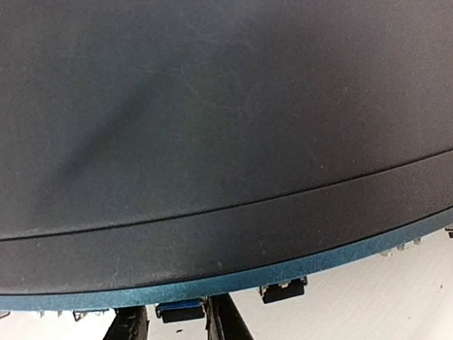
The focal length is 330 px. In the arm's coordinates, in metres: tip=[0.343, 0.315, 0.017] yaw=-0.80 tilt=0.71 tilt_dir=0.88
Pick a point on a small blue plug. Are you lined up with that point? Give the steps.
Small blue plug: at (183, 310)
Going straight down, the gripper lands at: (175, 305)
Gap right in the picture ≈ 0.004 m
Gap up in the picture ≈ 0.002 m
Picture right, in the arm's axes = (cos(yaw), sin(yaw)) = (cos(-0.80), sin(-0.80)) = (0.697, -0.717)
Picture up, in the arm's axes = (-sin(yaw), cos(yaw)) = (0.717, 0.697)
Move = gap right × picture right + gap up × picture up = 0.004 × (0.697, -0.717) + 0.002 × (0.717, 0.697) = (0.004, -0.001) m
Target = tip + move = (0.343, 0.315) + (0.004, -0.001) = (0.347, 0.314) m
Distance to move = √(0.004² + (-0.001)²) = 0.004 m
Lined up (within 0.02 m)? 0.004 < 0.02, so yes
